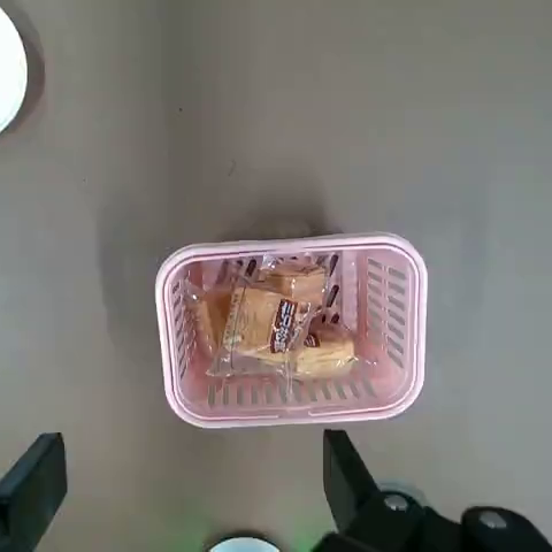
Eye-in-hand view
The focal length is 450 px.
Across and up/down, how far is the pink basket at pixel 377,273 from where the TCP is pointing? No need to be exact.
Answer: right 19 cm, up 2 cm
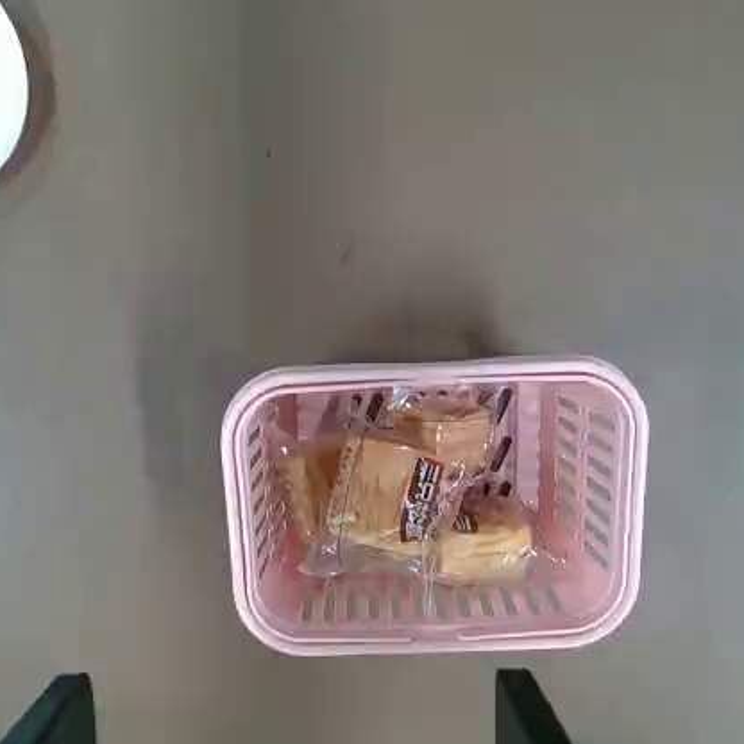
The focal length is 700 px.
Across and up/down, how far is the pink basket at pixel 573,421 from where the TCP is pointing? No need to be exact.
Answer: right 19 cm, up 2 cm
